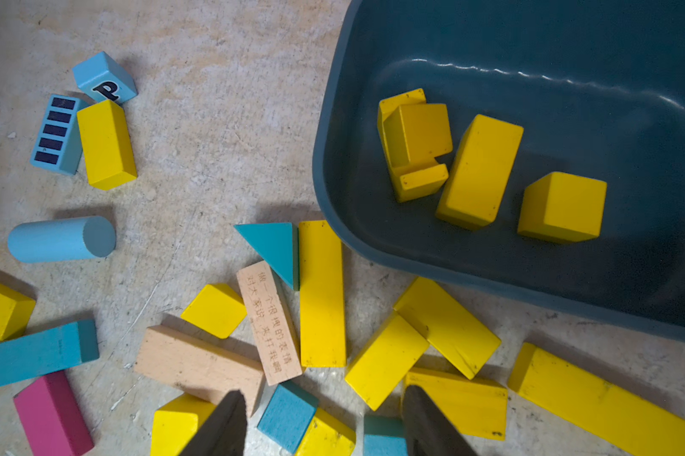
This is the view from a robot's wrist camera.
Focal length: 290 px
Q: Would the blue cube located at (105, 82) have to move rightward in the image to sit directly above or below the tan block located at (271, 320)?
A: Yes.
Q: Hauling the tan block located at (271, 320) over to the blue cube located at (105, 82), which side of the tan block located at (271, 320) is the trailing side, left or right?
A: Right.
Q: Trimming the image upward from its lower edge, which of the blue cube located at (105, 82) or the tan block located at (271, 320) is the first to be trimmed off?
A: The tan block.
